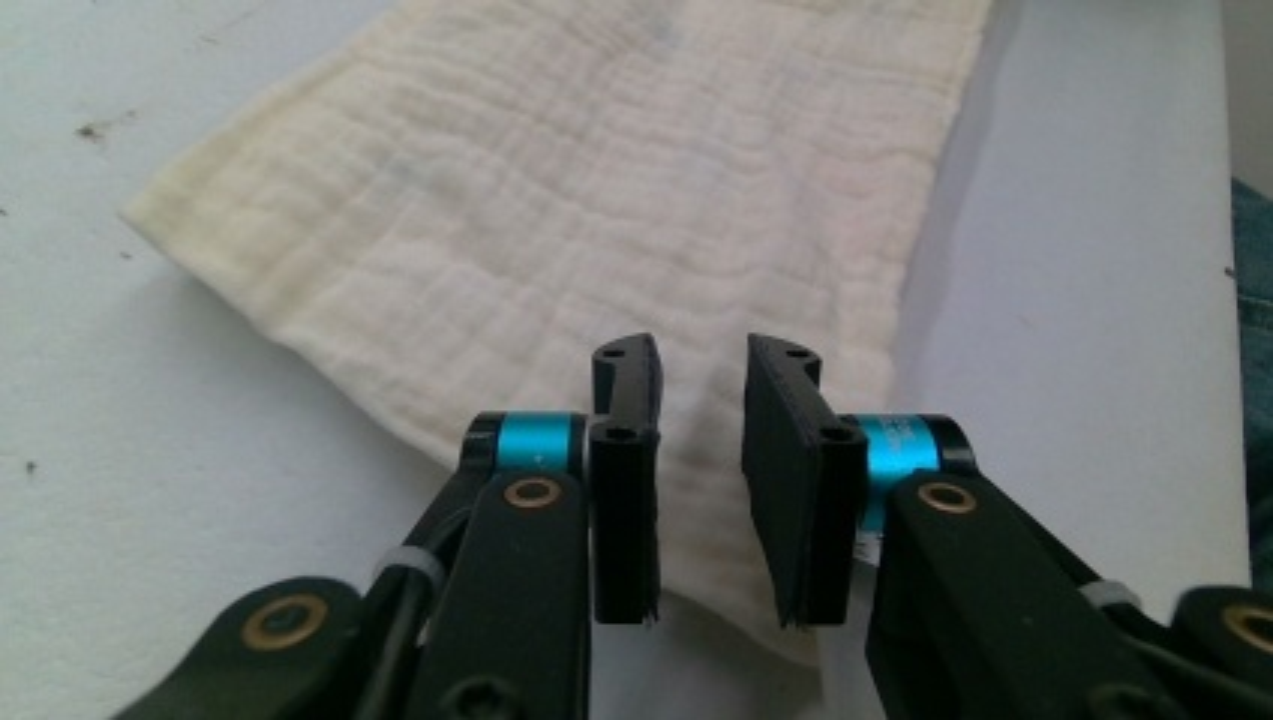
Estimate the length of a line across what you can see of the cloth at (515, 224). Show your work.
Physical size ≈ 14.1 cm
Edge pixels: (207, 139), (893, 330)
Apparent size = √((893 − 207)² + (330 − 139)²) = 712 px
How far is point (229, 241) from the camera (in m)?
0.118
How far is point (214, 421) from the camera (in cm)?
11.9
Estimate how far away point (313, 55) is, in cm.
17.6
